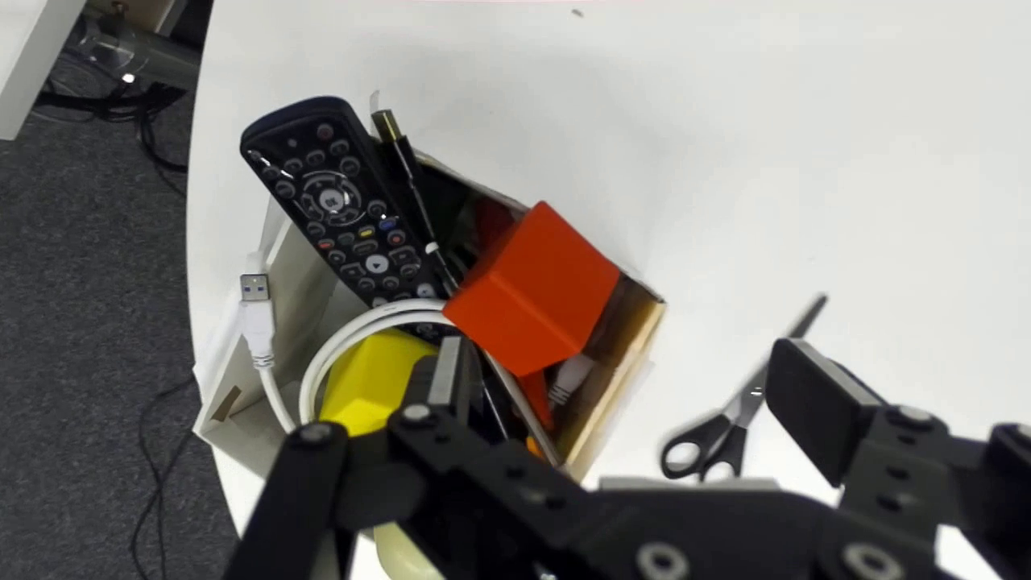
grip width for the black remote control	5 centimeters
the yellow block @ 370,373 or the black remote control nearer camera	the black remote control
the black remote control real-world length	11 centimeters
